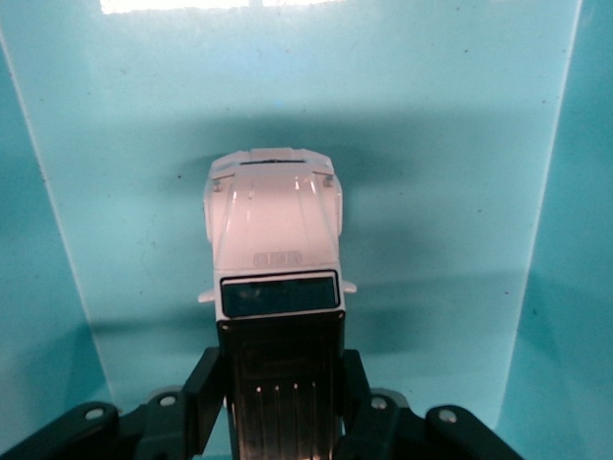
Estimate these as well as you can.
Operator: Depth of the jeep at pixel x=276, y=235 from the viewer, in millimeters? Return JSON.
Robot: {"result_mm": 130}
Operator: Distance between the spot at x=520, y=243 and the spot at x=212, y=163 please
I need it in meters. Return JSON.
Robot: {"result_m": 0.147}
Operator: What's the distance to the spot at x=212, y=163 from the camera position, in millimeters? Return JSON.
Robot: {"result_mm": 159}
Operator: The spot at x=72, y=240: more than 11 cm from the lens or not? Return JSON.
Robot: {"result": true}
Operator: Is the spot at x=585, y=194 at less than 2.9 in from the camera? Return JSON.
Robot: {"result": false}
